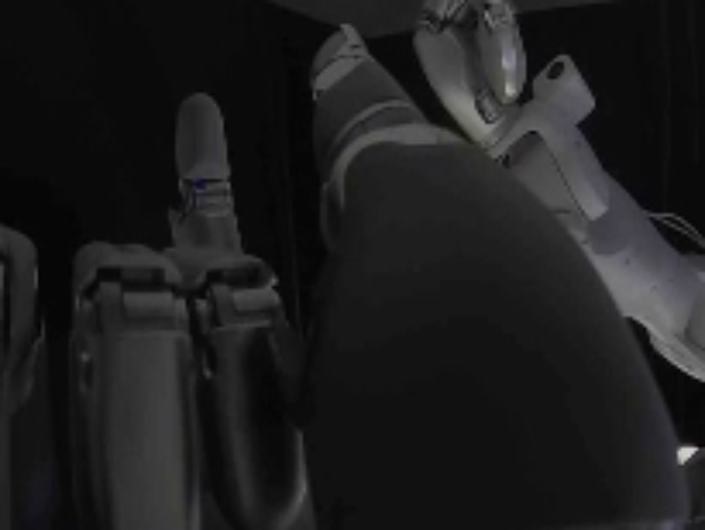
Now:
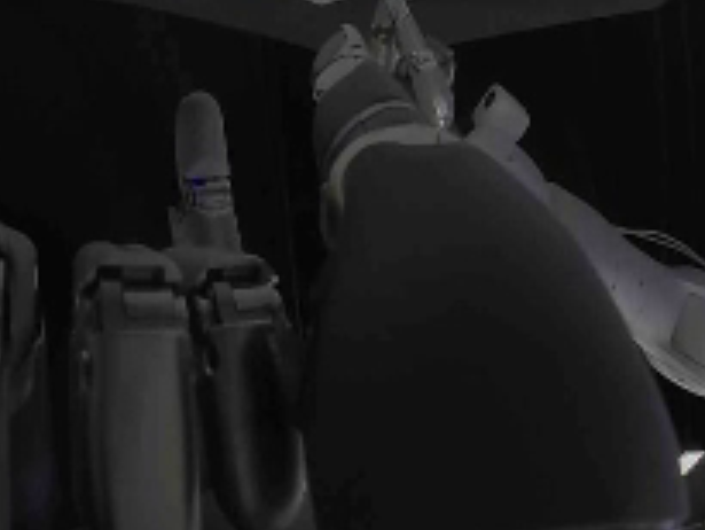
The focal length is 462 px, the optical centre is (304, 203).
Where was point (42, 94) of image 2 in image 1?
[45, 56]
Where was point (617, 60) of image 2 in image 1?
[623, 50]
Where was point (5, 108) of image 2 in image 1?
[6, 69]
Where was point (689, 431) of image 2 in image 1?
[685, 429]
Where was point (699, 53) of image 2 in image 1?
out of view
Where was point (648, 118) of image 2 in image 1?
[653, 111]
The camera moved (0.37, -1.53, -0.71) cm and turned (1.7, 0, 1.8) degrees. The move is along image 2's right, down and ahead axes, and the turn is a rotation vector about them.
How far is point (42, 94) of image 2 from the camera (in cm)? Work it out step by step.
Match in image 1: (45, 56)
Lens distortion: too large to triangulate
Depth by eye ≈ 71.2 cm
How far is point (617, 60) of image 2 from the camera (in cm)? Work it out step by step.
Match in image 1: (623, 50)
Lens distortion: too large to triangulate
Depth by eye ≈ 118.5 cm
